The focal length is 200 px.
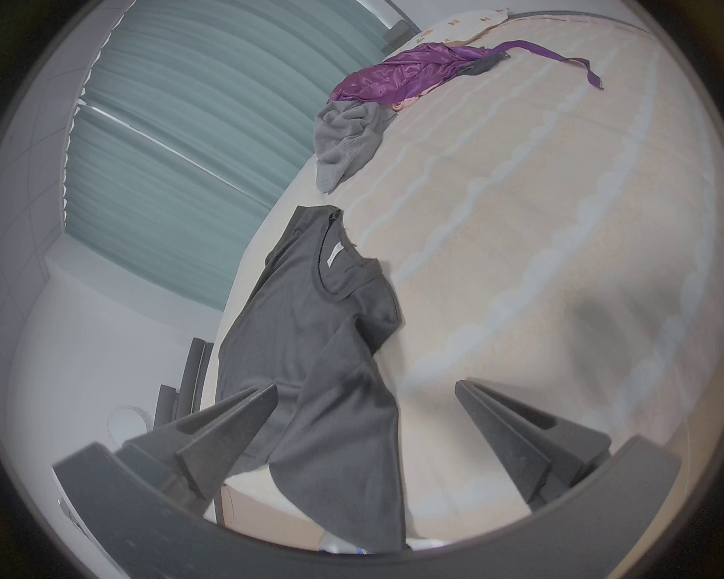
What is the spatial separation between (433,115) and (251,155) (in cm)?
155.4

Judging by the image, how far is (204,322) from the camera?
198.5 cm

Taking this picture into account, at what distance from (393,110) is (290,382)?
54.6 centimetres

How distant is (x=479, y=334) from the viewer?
98mm

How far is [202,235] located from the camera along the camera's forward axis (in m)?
1.52

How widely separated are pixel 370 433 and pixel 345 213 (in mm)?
269

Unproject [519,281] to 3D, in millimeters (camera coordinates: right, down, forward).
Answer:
(88, -4, 91)

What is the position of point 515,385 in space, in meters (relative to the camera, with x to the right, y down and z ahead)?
(0.075, 0.047, 0.074)

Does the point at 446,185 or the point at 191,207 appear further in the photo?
the point at 191,207

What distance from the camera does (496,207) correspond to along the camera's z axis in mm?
115

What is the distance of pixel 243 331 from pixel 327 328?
358 millimetres

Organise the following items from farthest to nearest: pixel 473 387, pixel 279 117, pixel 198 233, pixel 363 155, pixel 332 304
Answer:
1. pixel 198 233
2. pixel 279 117
3. pixel 363 155
4. pixel 332 304
5. pixel 473 387

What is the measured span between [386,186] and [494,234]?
16.3 cm

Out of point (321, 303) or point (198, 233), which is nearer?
point (321, 303)

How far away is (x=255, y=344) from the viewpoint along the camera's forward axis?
33.2 centimetres

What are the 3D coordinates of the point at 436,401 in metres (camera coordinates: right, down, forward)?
(0.043, 0.065, 0.099)

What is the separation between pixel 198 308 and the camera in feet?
6.54

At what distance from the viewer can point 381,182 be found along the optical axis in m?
0.24

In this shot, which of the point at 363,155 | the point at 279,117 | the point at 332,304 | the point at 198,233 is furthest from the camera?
the point at 198,233

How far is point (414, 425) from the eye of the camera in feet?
0.33

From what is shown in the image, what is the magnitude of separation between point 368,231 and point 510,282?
0.16 m

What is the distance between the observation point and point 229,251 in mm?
1718

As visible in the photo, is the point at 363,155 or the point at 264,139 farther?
the point at 264,139
